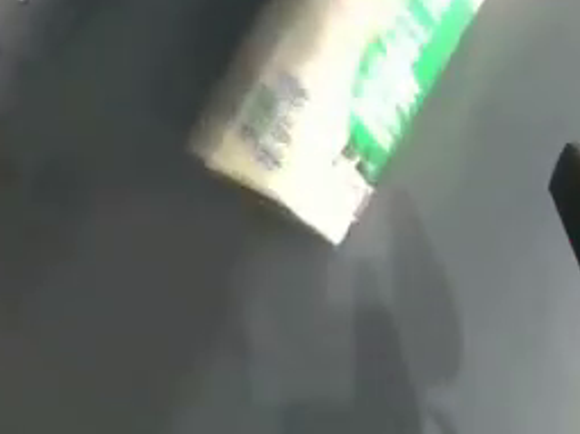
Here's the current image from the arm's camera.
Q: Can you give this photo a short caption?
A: Blurry package on a smooth surface
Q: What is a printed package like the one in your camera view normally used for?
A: It is normally used to hold and protect a product.
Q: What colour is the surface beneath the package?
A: The surface is grey.
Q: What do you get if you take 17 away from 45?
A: Taking 17 away from 45 leaves 28.
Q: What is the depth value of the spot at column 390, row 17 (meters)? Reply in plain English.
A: The spot at column 390, row 17 lies at roughly 0.235 metres from the camera.
